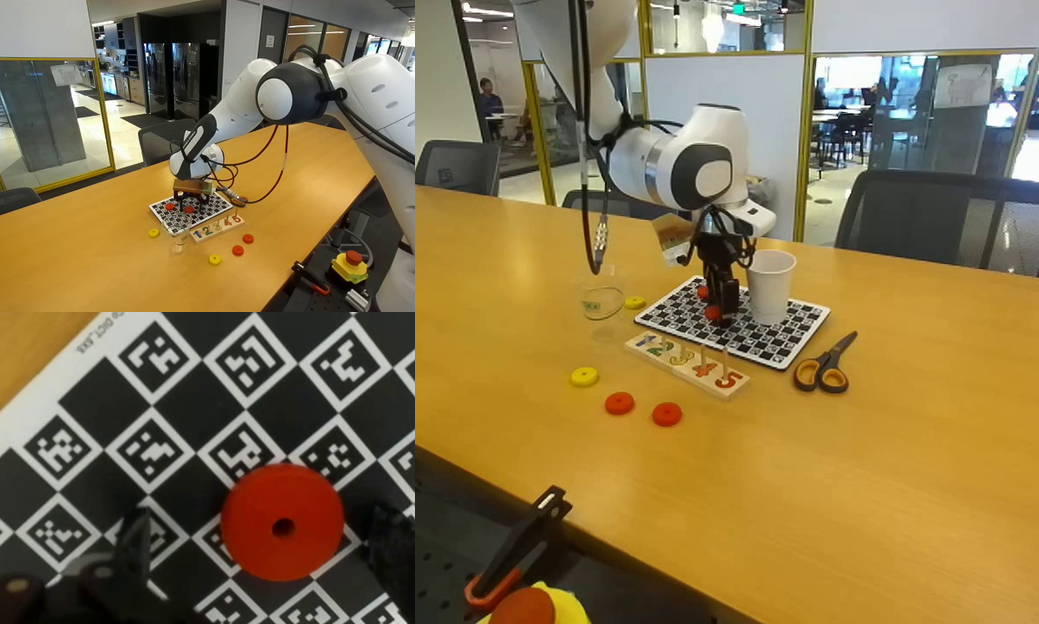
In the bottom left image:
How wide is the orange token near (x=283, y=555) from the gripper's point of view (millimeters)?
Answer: 37 millimeters
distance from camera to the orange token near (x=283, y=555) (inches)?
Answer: 6.1 inches
